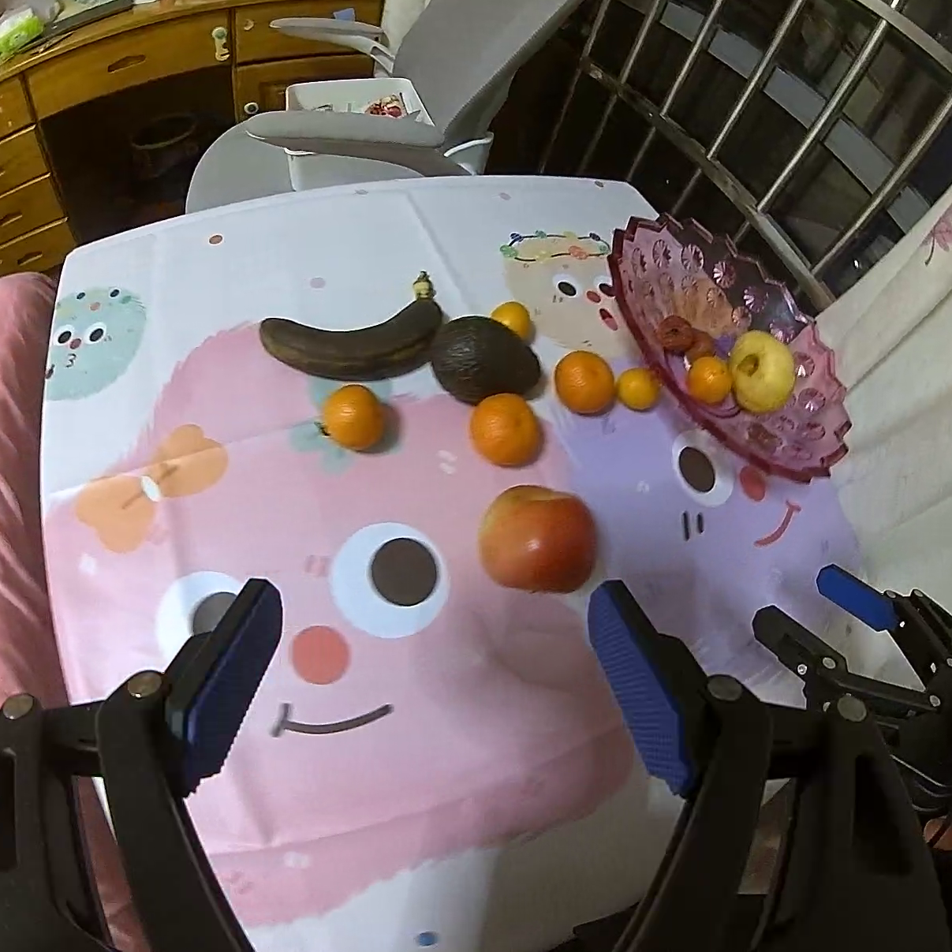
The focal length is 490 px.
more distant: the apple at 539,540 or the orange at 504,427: orange
